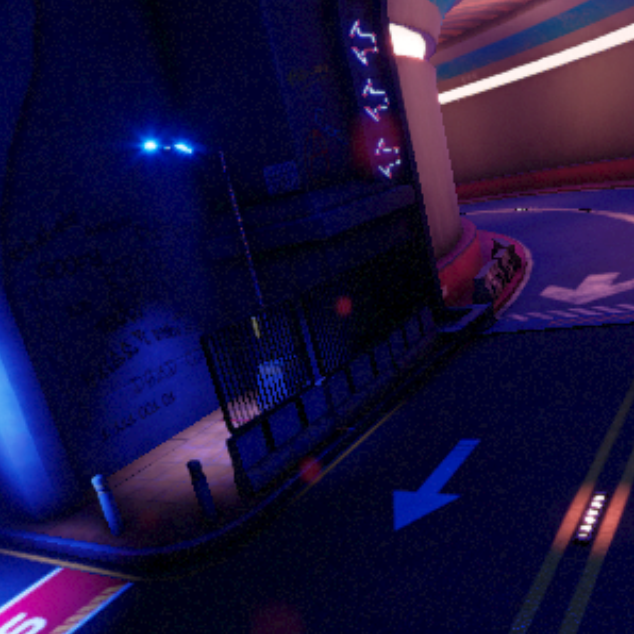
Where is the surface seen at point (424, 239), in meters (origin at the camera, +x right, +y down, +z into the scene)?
(3.04, -2.08, 19.34)

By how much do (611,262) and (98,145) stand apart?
16.2m

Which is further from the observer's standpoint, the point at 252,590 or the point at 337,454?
the point at 337,454

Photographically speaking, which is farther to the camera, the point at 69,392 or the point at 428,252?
the point at 428,252

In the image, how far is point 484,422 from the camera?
1237 centimetres

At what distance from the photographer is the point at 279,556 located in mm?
9545

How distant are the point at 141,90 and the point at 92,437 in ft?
25.4

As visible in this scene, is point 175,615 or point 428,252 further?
point 428,252

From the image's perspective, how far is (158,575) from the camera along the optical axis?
32.4 feet

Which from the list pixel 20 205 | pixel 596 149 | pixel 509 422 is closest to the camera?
pixel 509 422

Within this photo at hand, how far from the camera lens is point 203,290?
16680 mm

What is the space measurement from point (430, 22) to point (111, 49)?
12.6 m

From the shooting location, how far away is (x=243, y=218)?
16.3m

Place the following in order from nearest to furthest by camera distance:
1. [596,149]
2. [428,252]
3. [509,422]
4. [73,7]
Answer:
[509,422]
[73,7]
[428,252]
[596,149]

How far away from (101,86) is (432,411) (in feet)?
31.8

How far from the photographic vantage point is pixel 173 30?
1609 cm

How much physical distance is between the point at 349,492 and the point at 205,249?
7.88 m

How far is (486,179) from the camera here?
53962 mm

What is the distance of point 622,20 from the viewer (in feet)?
129

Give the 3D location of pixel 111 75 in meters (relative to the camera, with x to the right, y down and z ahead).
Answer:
(-4.35, -5.05, 15.13)

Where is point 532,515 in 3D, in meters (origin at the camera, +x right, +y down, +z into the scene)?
(2.93, 2.72, 8.94)

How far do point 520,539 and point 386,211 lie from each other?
32.5 ft

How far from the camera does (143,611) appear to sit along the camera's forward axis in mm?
9019
